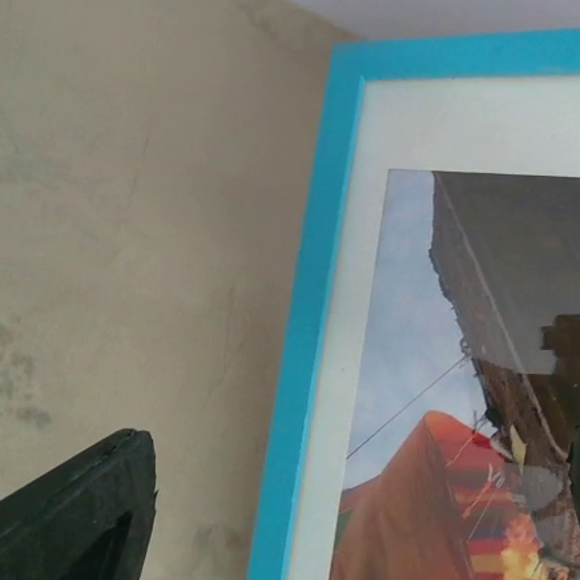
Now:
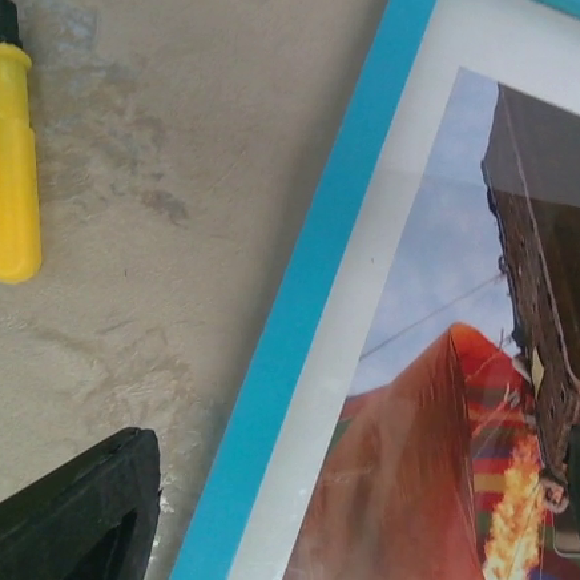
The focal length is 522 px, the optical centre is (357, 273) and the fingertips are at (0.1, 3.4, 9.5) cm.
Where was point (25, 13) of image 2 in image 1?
out of view
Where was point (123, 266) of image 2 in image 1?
[0, 466]
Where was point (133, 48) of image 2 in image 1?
[11, 311]
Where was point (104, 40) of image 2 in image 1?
out of view
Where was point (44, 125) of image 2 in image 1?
out of view
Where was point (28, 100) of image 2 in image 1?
out of view
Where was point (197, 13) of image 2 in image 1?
[58, 281]
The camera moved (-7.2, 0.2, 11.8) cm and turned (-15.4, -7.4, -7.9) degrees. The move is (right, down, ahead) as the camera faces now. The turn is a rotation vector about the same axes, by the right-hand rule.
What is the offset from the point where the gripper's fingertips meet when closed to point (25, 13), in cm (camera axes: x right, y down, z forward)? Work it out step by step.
Match in image 1: out of view, so can't triangulate
Estimated depth ~ 19.5 cm
Right of the camera ~ -12.6 cm
Down from the camera ~ -9.8 cm
From the fingertips = (right, down, depth) - fingertips = (-12.6, -9.8, 19.5) - (0.1, 3.4, 9.5) = (-12.7, -13.2, 10.0) cm
Is that point where the fingertips would close? no
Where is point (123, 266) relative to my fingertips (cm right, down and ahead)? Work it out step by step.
Match in image 1: (0, 466)
Lens distortion: small, but the shift is too small to rely on once the turn is undone
Estimated depth ~ 20.1 cm
Right of the camera = (x - centre x) * depth / focal length = (123 - 357) * 20.1 / 522 = -9.0 cm
Down from the camera = (y - centre y) * depth / focal length = (266 - 273) * 20.1 / 522 = -0.3 cm
From the fingertips = (right, down, depth) - fingertips = (-9.0, -0.3, 20.1) - (0.1, 3.4, 9.5) = (-9.1, -3.7, 10.6) cm
Is that point where the fingertips would close? no
